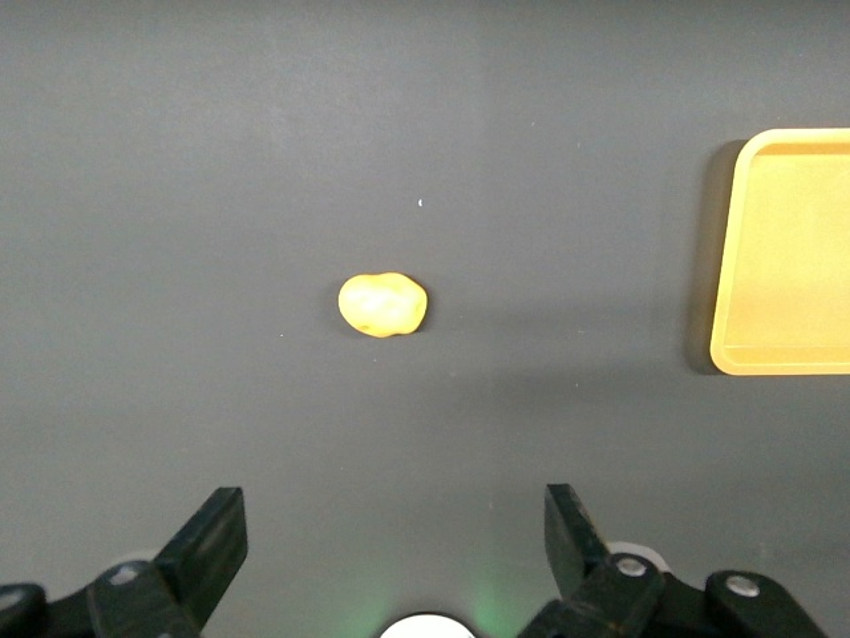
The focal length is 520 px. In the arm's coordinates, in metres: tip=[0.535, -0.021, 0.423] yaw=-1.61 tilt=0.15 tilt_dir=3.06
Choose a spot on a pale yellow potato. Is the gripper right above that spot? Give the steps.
Pale yellow potato: at (385, 305)
Going straight down, the gripper lands at: (421, 297)
Gap right in the image ≈ -0.037 m
Gap up in the image ≈ -0.004 m
Image right, in the arm's axes = (cos(yaw), sin(yaw)) = (cos(-1.61), sin(-1.61)) = (-0.039, -0.999)
Image up, in the arm's axes = (-sin(yaw), cos(yaw)) = (0.999, -0.039)
Move = gap right * image right + gap up * image up = -0.037 * (-0.039, -0.999) + (-0.004) * (0.999, -0.039) = (-0.003, 0.037) m
Goal = tip + move = (0.535, -0.021) + (-0.003, 0.037) = (0.532, 0.016) m
Distance to move = sqrt((-0.003)^2 + 0.037^2) = 0.037 m
Lined up (within 0.02 m)? 0.037 >= 0.02, so no
